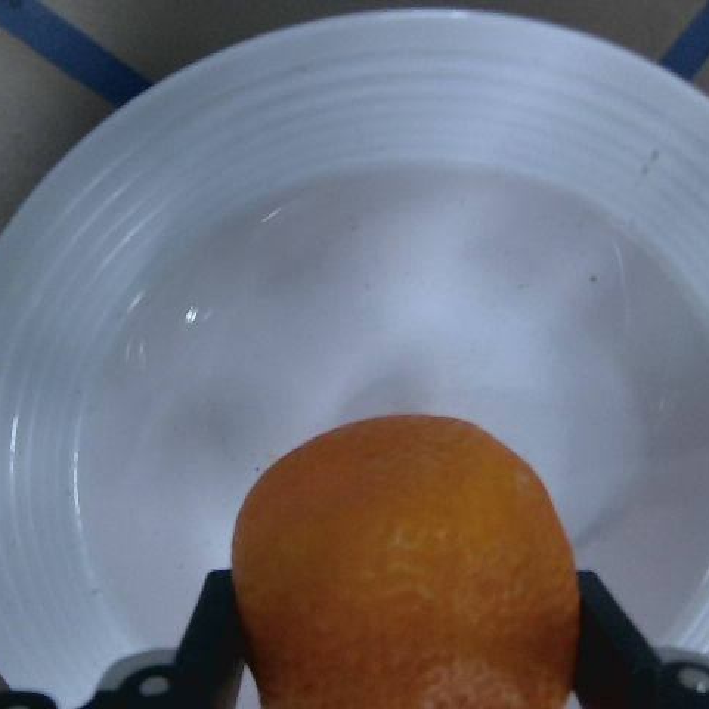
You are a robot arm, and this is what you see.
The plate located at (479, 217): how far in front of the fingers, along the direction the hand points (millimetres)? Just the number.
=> 9
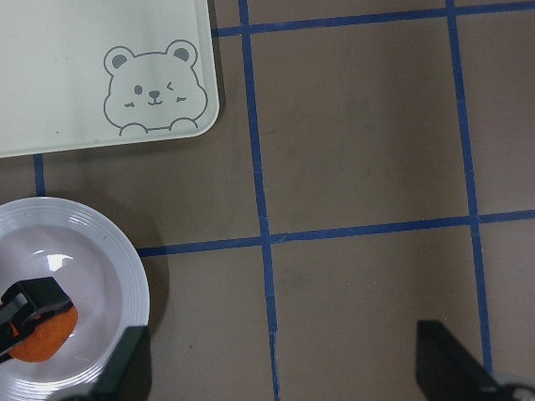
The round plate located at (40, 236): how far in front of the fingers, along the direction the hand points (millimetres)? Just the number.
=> 304
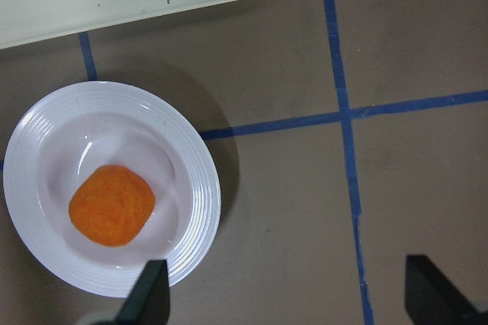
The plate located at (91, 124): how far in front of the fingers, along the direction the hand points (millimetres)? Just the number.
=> 227
